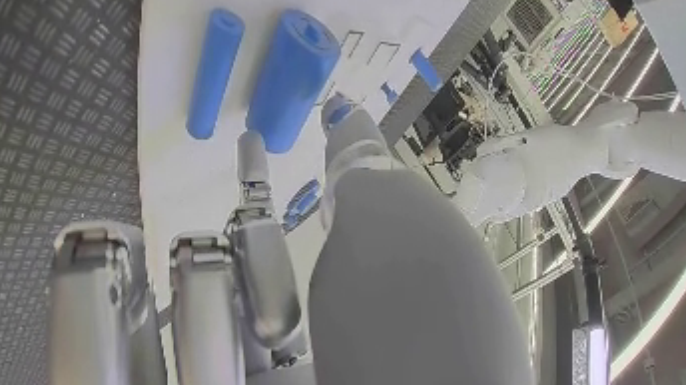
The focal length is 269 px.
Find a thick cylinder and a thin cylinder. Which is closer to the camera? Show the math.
Thick cylinder: pixel (291, 81), depth ≈ 12.1 cm
Thin cylinder: pixel (214, 72), depth ≈ 9.9 cm
Depths: 9.9 < 12.1
Closer: thin cylinder
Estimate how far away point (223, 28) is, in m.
0.09
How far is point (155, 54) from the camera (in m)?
0.09
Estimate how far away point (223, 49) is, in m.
0.09
